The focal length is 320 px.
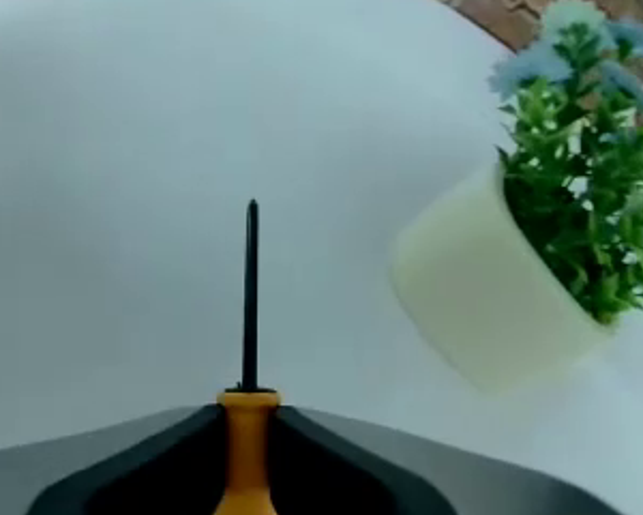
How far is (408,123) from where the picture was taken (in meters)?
0.294

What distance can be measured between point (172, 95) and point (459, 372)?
0.272 metres

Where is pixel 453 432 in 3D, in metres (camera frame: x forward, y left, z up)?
(0.172, -0.078, -0.098)

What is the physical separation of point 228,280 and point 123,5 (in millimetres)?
338

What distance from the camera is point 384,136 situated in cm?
27.1

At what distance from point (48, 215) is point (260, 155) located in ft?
0.454

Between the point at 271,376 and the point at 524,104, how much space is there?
17.4cm

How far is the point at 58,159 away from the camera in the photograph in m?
0.153

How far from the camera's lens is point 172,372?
0.432 ft

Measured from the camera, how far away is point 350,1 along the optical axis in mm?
383

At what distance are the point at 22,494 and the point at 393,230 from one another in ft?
0.830

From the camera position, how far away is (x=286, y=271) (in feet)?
0.583

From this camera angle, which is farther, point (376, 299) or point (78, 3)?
point (78, 3)

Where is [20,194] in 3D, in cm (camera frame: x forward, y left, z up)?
(13.4, 17.0, 3.7)

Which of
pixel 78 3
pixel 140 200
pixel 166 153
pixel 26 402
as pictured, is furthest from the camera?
pixel 78 3

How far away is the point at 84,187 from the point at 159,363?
0.367 feet

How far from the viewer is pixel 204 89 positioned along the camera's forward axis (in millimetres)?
224

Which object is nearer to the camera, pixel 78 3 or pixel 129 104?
pixel 129 104

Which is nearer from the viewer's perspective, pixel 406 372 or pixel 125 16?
pixel 406 372

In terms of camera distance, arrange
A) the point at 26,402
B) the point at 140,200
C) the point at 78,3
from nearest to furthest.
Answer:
the point at 26,402 < the point at 140,200 < the point at 78,3

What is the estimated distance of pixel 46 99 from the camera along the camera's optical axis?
16.7 centimetres

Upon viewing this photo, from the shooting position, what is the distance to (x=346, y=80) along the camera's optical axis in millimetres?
294

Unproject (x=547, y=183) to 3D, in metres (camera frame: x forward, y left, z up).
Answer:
(0.133, -0.101, 0.032)
